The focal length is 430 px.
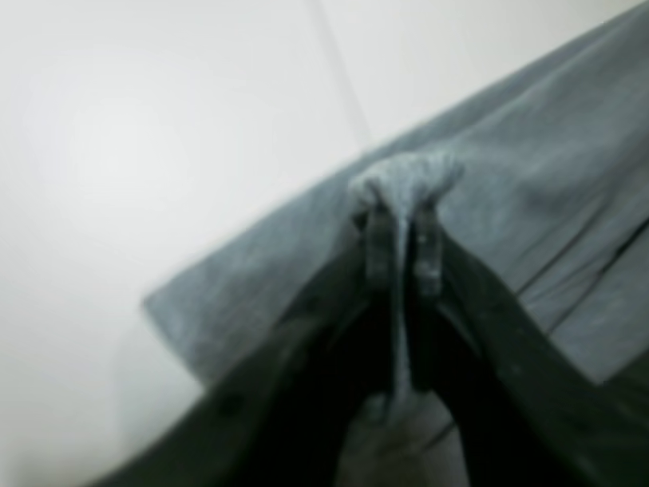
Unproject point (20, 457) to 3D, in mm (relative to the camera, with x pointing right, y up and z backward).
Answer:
(-89, -64, -144)

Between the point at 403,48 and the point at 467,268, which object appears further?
the point at 403,48

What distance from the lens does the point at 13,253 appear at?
0.14m

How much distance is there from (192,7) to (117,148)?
4.9cm

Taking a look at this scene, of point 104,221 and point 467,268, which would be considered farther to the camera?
point 104,221

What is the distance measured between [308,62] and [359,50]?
0.02 metres

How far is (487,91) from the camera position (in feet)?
0.55

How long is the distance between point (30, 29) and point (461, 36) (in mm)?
138

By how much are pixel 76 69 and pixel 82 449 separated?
0.373 ft

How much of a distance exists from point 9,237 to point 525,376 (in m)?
0.14

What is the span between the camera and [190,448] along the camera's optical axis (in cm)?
5.9

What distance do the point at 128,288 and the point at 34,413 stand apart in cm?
4.5

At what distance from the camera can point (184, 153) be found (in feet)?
0.49

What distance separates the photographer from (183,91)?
0.15m

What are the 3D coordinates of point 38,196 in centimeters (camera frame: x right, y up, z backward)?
(-8.0, 1.3, -14.1)

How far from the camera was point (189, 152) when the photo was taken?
5.88 inches

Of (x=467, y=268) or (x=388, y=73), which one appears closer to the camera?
(x=467, y=268)

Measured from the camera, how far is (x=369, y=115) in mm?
162

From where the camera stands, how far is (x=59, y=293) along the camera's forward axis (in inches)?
5.68

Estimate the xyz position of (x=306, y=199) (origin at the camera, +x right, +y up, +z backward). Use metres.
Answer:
(-0.005, 0.015, -0.156)

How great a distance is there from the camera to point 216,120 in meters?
0.15
